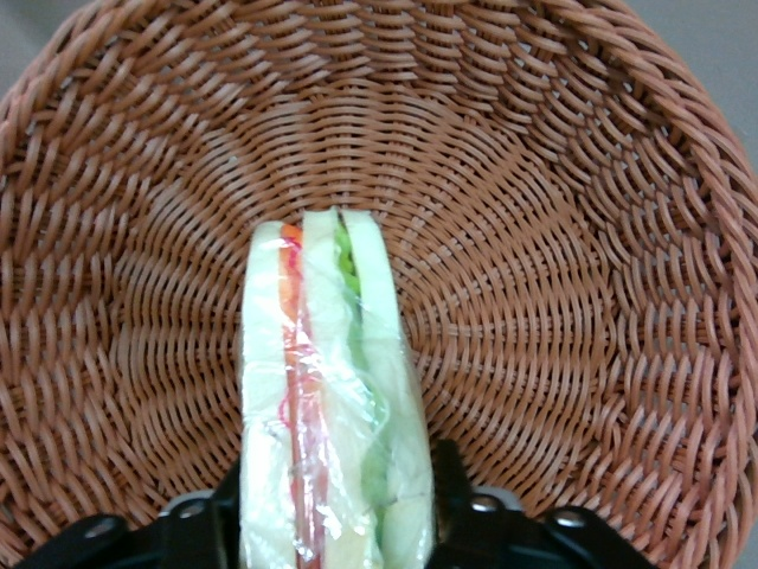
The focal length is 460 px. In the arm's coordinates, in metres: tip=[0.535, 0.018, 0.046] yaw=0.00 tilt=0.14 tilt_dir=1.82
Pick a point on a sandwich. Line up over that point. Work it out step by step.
Sandwich: pixel (333, 404)
Where the gripper would land: (348, 438)
Gap right in the picture ≈ 0.001 m
Gap up in the picture ≈ 0.025 m
Picture right, in the arm's axes = (cos(yaw), sin(yaw)) = (cos(0.00), sin(0.00)) = (1.000, 0.000)
Picture up, in the arm's axes = (-sin(yaw), cos(yaw)) = (0.000, 1.000)
Move = gap right × picture right + gap up × picture up = 0.001 × (1.000, 0.000) + 0.025 × (0.000, 1.000) = (0.001, 0.025) m
Goal = tip + move = (0.535, 0.018) + (0.001, 0.025) = (0.536, 0.043) m
Distance to move = √(0.001² + 0.025²) = 0.025 m
Lined up to begin with (within 0.02 m)? 0.025 ≥ 0.02, so no
